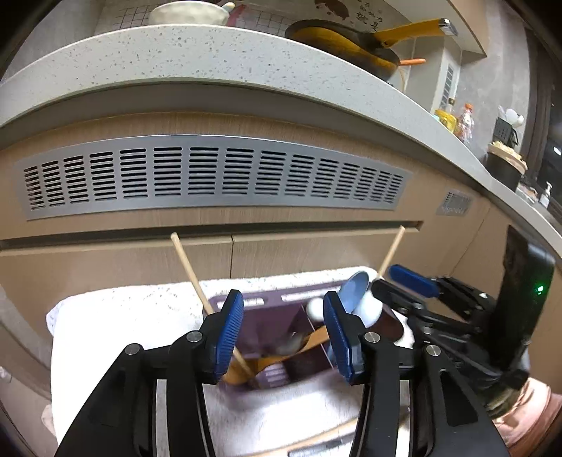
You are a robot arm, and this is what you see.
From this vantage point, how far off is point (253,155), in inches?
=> 8.5 inches.
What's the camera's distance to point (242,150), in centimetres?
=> 20.9 centimetres.
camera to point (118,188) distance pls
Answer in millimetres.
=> 174 millimetres.
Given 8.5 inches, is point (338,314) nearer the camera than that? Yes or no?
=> Yes.
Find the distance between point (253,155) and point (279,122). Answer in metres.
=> 0.046 metres.
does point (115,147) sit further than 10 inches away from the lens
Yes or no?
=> No.
